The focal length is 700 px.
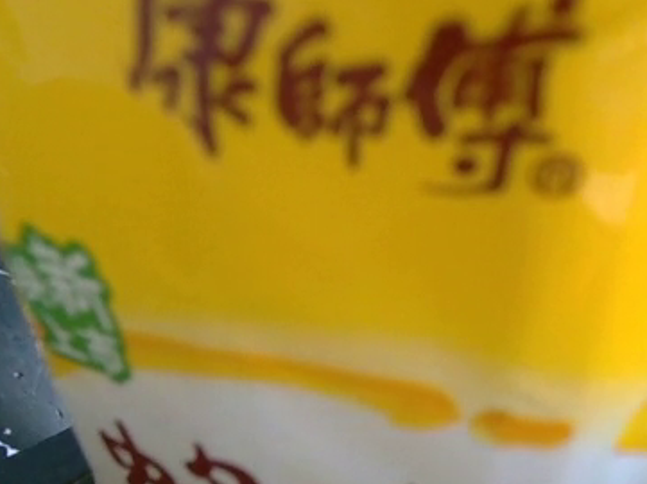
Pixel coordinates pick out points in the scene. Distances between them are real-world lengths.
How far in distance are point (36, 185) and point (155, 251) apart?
1.0 cm

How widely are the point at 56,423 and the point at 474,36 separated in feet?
1.131

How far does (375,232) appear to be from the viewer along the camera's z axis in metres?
0.048

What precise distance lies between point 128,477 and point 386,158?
0.142 feet

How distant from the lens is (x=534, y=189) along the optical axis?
0.045m

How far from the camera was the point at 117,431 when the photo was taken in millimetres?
65

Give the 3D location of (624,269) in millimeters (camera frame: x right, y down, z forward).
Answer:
(21, 2, 47)

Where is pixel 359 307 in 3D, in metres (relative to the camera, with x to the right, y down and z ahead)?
(0.003, 0.005, 0.050)

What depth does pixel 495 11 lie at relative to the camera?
0.042 m

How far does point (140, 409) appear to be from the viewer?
6.2cm

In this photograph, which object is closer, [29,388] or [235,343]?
[235,343]

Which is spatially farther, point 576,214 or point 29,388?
point 29,388

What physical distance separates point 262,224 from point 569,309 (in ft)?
0.073

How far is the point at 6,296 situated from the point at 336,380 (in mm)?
328

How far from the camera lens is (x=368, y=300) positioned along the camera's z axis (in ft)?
0.163

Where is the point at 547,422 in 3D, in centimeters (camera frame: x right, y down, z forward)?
(1.7, 1.4, 5.2)

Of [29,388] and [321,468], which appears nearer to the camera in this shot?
[321,468]

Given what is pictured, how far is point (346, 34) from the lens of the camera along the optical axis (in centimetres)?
4.4

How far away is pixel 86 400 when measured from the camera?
2.56 inches

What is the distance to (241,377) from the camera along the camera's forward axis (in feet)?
0.182
